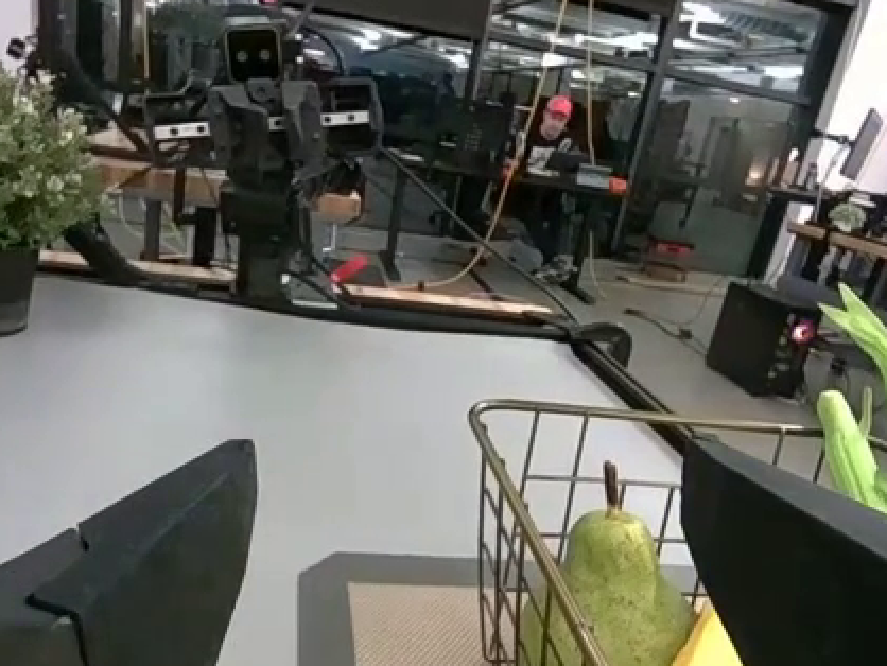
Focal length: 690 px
Operator check: the green pear-shaped fruit at (614, 597) left or right of TCP? right
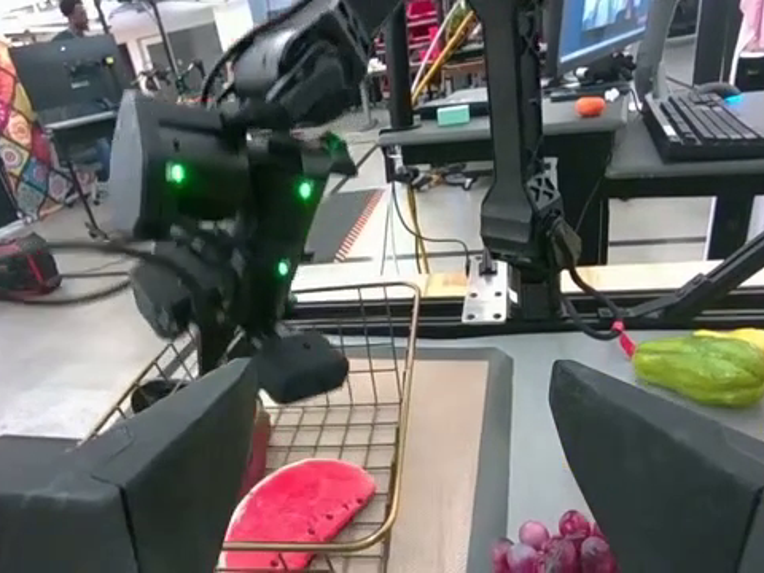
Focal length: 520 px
Operator check: the slice at (300, 510) left or right of TCP? left
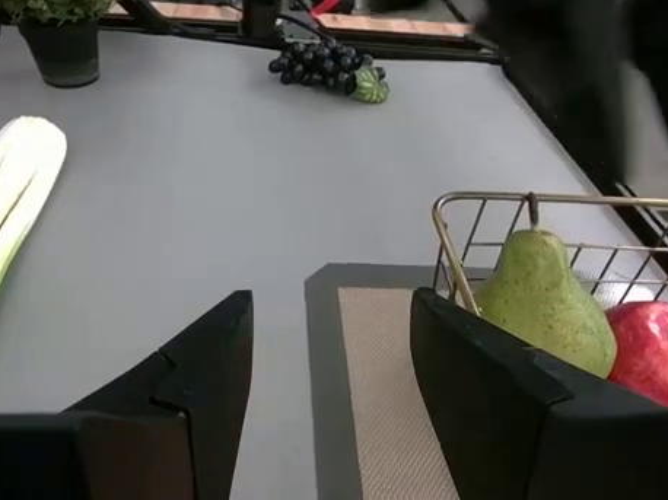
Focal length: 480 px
Operator check: the green pear at (546, 309) left or right of TCP? right
